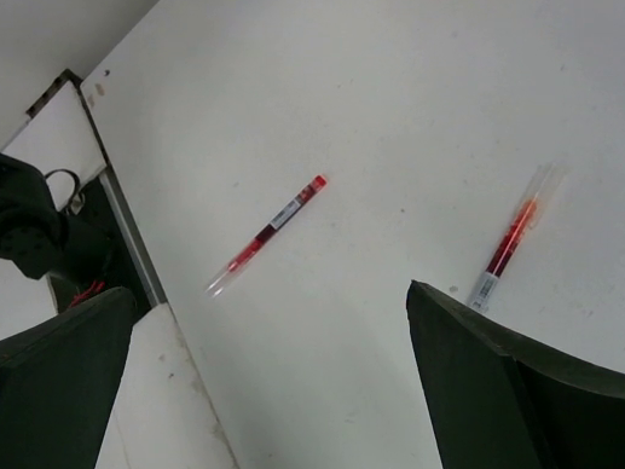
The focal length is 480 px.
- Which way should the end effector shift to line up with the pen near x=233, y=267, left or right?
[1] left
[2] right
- 1
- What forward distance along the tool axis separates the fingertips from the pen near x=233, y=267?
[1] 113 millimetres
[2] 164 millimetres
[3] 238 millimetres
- 2
